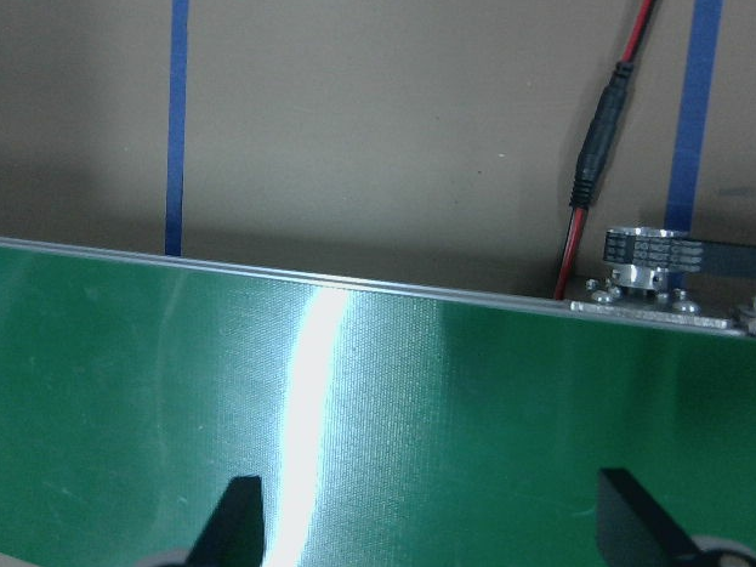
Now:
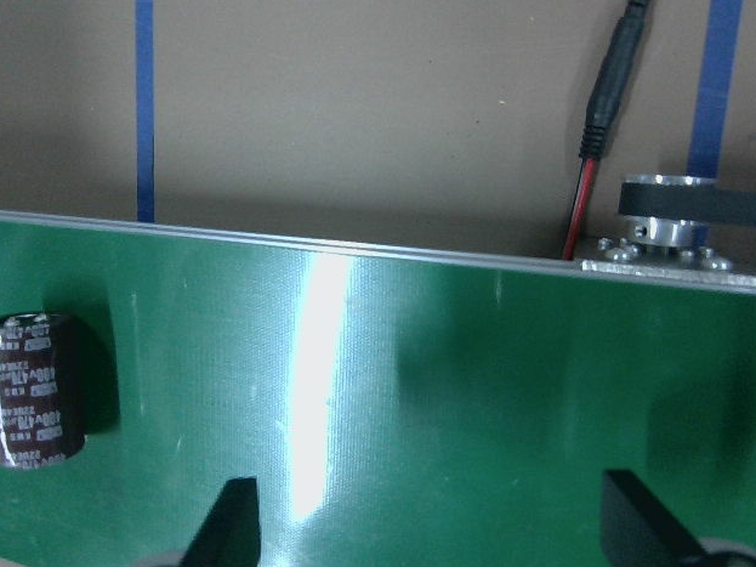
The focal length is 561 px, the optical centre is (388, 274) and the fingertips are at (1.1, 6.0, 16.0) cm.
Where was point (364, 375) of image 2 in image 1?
[360, 393]
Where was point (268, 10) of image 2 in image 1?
[293, 67]
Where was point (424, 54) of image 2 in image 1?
[432, 110]
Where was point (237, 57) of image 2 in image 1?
[263, 108]
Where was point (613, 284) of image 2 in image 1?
[597, 323]
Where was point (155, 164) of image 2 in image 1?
[184, 201]
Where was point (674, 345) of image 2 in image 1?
[649, 376]
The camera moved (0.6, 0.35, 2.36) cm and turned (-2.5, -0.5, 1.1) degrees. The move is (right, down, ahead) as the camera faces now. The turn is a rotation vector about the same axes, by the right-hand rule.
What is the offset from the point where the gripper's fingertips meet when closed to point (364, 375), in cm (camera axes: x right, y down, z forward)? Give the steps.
Same point in image 1: (360, 393)
Lens distortion: small
Without the rotation = (360, 393) rotated by (2.5, 0.5, -1.1) degrees = (367, 368)
Shift in y = 368 - 375 = -7 px, too small to triangulate
Depth by eye: about 18.1 cm
Right of the camera = (x - centre x) * depth / focal length = (364 - 388) * 18.1 / 561 = -0.8 cm
Down from the camera = (y - centre y) * depth / focal length = (375 - 274) * 18.1 / 561 = 3.3 cm
Offset = (right, down, depth) - fingertips = (-0.8, 3.3, 18.1) - (1.1, 6.0, 16.0) = (-1.9, -2.7, 2.1) cm
Between the fingers? no
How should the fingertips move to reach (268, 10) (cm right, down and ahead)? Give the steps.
Same point in image 1: (293, 67)
Lens distortion: small
Without the rotation = (293, 67) rotated by (2.5, 0.5, -1.1) degrees = (292, 41)
Shift in y = 41 - 10 = 31 px
Pixels from centre = 41 - 274 = -233 px
Depth = (focal length * move down - pixels from centre * move ahead) / shift = (561 * 0.35 - (-233) * 2.36) / 31 = (196.35 - (-549.88)) / 31 = 746.23 / 31 = 24.1 cm
Right of the camera = (x - centre x) * depth / focal length = (268 - 388) * 24.1 / 561 = -5.2 cm
Down from the camera = (y - centre y) * depth / focal length = (10 - 274) * 24.1 / 561 = -11.3 cm
Offset = (right, down, depth) - fingertips = (-5.2, -11.3, 24.1) - (1.1, 6.0, 16.0) = (-6.3, -17.3, 8.1) cm
Between the fingers? no
